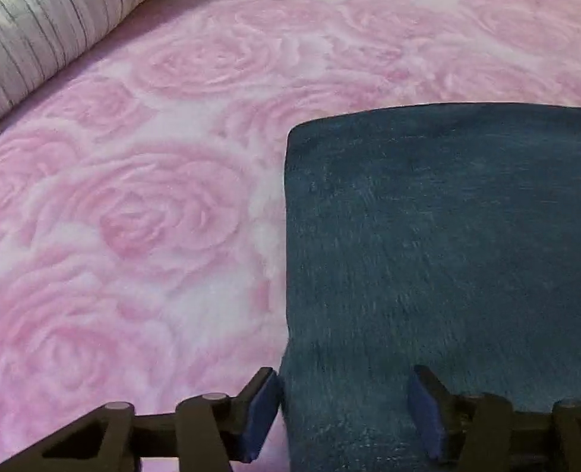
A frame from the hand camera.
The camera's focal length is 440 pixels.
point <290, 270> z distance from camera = 0.18 m.
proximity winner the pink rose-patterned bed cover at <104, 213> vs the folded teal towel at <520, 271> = The folded teal towel.
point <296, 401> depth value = 0.14 m.
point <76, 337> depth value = 0.18 m.
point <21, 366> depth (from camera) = 0.18 m.
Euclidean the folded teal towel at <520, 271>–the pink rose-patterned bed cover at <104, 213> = 0.20 m.
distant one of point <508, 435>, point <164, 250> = Point <164, 250>.
